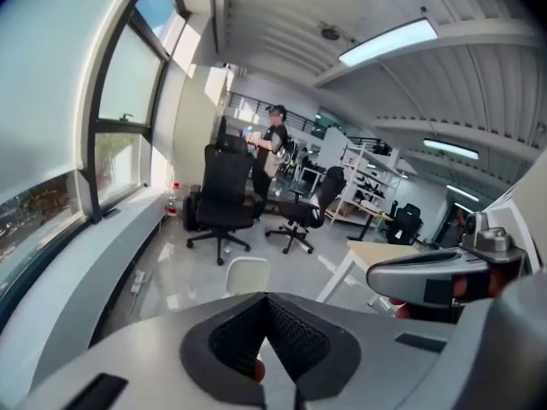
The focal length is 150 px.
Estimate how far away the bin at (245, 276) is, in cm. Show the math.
True size ≈ 18.7 cm
Edges: (226, 276), (269, 276)
Size in the image = 269 − 226 = 43 px
Distance = focal length × true size / size in the image = 150 × 18.7 / 43 = 65.2 cm
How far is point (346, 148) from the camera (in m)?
2.967
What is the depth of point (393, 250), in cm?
75.9
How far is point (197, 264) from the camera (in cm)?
121.7
